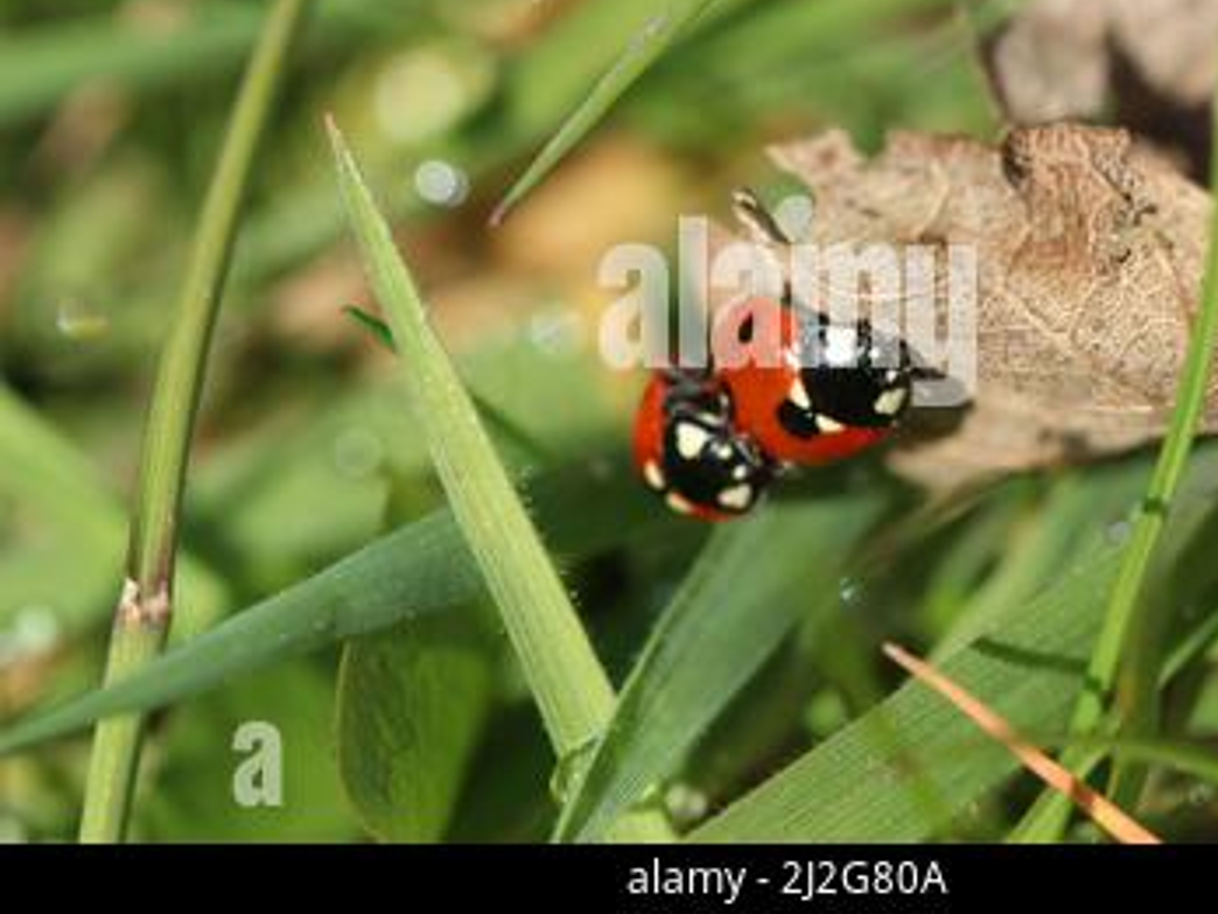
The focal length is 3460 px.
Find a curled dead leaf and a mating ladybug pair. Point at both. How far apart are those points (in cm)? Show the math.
Curled dead leaf: at (1104, 292), depth ≈ 11.3 cm
Mating ladybug pair: at (768, 407), depth ≈ 11.9 cm
Offset across the image ≈ 1.2 cm
Depth offset = 11.9 - 11.3 = 0.6 cm
Distance = √(offset across the image² + depth offset²) = √(1.2² + 0.6²) = 1.3 cm
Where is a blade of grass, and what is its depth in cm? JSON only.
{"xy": [1174, 449], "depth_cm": 10.5}
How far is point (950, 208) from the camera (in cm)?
11.5
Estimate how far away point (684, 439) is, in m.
0.12
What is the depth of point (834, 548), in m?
0.12
